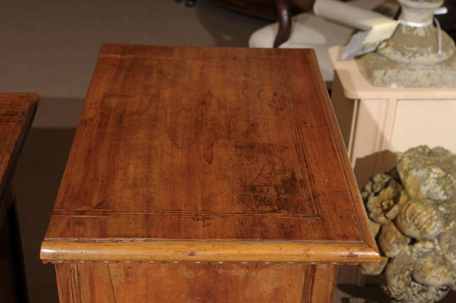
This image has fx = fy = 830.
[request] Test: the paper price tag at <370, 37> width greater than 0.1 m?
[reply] no
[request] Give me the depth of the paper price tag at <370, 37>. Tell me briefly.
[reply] 1.77 m from the camera.
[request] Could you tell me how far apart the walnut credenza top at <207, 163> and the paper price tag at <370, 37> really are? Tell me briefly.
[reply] Roughly 0.63 m in a straight line.
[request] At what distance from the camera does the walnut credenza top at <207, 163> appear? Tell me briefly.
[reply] Somewhere near 1.31 m.
